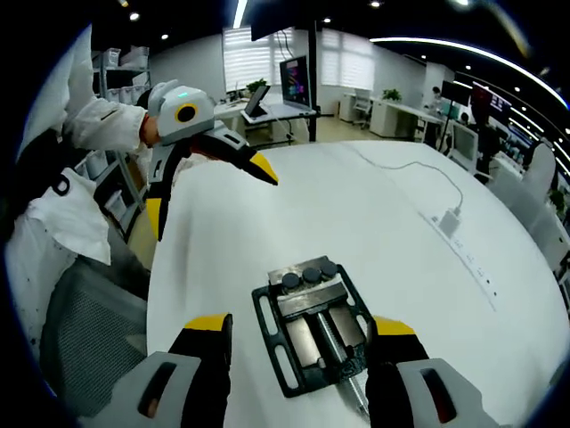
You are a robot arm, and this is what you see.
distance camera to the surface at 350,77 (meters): 3.363
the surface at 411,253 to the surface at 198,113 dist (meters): 0.371
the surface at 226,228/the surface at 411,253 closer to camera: surface at 411,253
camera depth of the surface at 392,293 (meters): 0.234
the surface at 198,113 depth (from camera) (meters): 0.150
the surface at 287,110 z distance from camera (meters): 0.705
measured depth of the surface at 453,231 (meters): 0.294
